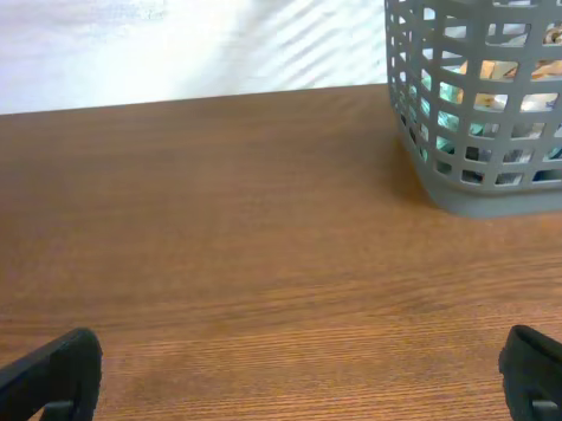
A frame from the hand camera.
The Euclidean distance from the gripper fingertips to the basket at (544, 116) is 25.5 cm.
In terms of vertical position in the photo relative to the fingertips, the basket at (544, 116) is further up.
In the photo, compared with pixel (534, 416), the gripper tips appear higher.
